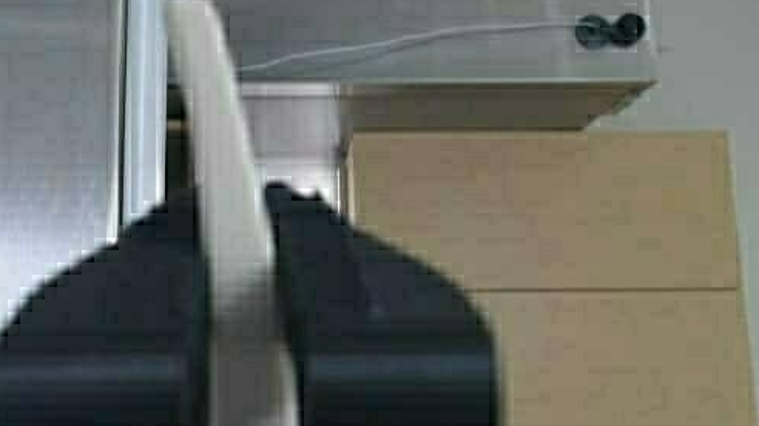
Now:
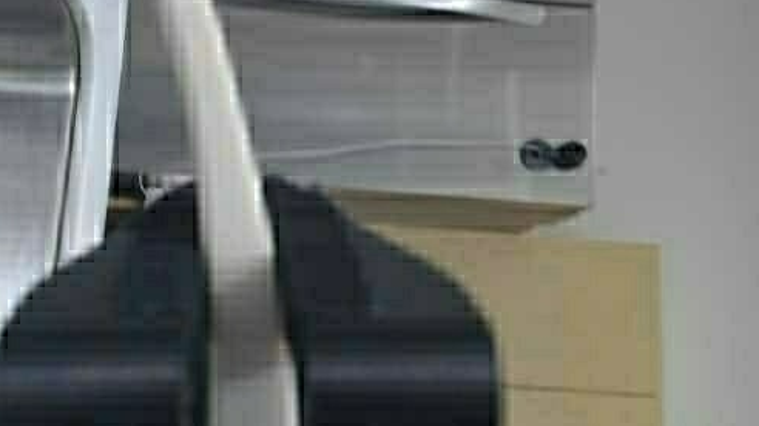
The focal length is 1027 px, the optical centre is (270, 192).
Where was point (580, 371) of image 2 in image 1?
[652, 267]
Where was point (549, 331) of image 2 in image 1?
[617, 228]
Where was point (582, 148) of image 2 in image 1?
[640, 21]
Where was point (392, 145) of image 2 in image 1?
[442, 35]
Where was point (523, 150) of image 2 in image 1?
[580, 27]
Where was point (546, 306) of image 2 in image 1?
[612, 203]
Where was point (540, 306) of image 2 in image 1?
[605, 203]
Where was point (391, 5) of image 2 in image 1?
out of view
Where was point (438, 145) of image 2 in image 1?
[490, 32]
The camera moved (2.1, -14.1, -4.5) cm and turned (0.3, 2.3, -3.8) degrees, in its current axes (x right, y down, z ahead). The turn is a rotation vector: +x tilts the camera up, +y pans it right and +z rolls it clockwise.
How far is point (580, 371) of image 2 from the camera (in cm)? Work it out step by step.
In image 1: (652, 267)
Lens distortion: small
Corrected for the turn = (652, 267) rotated by (-0.3, -2.3, 3.8) degrees = (600, 295)
Shift in y = 295 − 371 = -76 px
Pixels from centre = 295 − 192 = 103 px
Depth = (focal length × move down − pixels from centre × move ahead) ÷ shift = (1027 × (-14.1) − 103 × (-4.5)) ÷ (-76) = (-14480.7 − (-463.5)) ÷ (-76) = -14017.2 ÷ (-76) = 184.4 cm
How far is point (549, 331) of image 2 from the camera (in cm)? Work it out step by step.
In image 1: (617, 228)
Lens distortion: small
Corrected for the turn = (617, 228) rotated by (-0.3, -2.3, 3.8) degrees = (568, 254)
Shift in y = 254 − 331 = -77 px
Pixels from centre = 254 − 192 = 62 px
Depth = (focal length × move down − pixels from centre × move ahead) ÷ shift = (1027 × (-14.1) − 62 × (-4.5)) ÷ (-77) = (-14480.7 − (-279)) ÷ (-77) = -14201.7 ÷ (-77) = 184.4 cm
